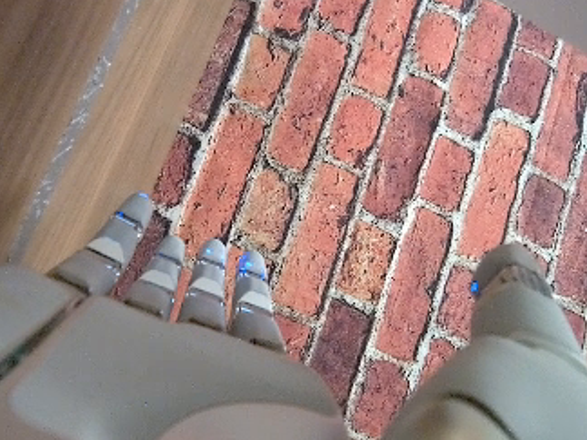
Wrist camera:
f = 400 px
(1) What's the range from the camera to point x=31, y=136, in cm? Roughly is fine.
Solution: I'd say 18 cm.
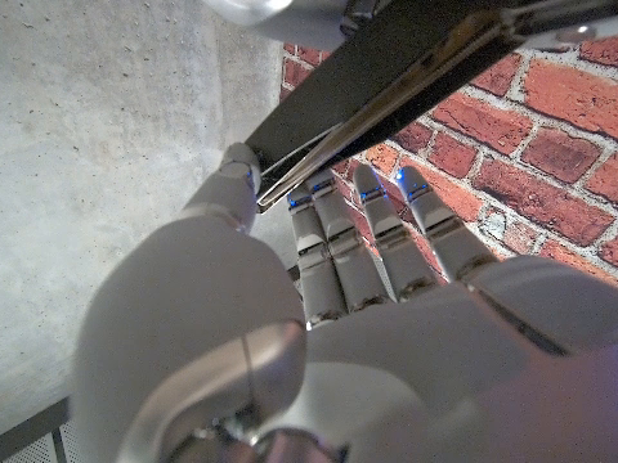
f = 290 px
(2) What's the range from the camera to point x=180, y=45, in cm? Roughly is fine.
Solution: I'd say 69 cm.
